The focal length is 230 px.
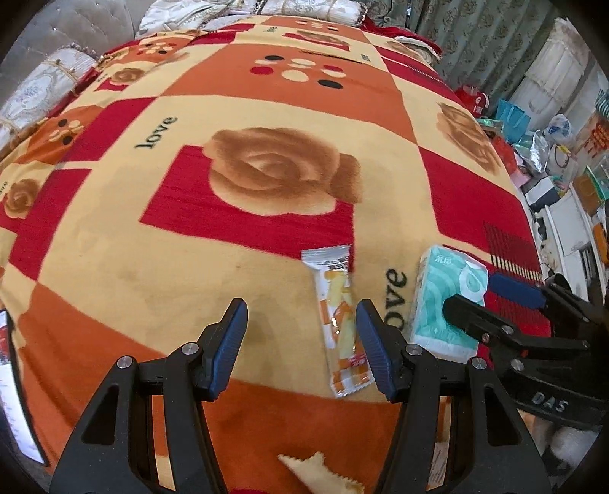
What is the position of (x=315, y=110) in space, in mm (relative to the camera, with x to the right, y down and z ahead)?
(16, -154, 229)

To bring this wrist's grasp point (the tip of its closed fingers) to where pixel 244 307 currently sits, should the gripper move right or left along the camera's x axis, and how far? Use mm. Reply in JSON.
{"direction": "left", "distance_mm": 29}

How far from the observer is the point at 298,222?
0.533 feet

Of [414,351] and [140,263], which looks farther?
[140,263]

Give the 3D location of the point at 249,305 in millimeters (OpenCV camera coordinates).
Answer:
(-31, 34, 134)

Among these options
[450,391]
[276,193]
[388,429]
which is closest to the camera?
[450,391]

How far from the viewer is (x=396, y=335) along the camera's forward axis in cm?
8.7

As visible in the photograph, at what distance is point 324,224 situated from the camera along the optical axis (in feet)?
0.542

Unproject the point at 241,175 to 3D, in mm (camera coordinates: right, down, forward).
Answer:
(-47, -58, 175)

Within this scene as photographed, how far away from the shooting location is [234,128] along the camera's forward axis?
0.656ft

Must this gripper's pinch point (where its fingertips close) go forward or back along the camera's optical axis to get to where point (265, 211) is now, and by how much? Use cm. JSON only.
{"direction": "forward", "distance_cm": 3.3}

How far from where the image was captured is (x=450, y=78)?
1.326 m

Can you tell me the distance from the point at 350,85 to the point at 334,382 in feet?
1.176

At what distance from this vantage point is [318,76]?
27.7cm

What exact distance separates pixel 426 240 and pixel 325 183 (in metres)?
0.095

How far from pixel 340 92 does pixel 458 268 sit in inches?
10.28

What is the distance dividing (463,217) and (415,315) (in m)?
0.139

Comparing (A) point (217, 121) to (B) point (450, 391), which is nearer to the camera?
(B) point (450, 391)

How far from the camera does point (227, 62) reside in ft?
0.907

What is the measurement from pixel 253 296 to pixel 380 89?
0.356 m

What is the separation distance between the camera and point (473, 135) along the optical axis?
299mm

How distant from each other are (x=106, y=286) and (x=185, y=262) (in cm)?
6.7

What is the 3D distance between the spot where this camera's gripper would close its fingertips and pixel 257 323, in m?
0.027

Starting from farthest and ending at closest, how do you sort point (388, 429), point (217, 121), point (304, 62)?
point (304, 62) > point (217, 121) > point (388, 429)

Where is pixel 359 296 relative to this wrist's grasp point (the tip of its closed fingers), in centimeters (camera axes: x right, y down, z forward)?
(3.7, -0.4, 1.6)

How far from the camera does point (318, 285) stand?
13.4 centimetres

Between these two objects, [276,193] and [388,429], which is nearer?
[388,429]
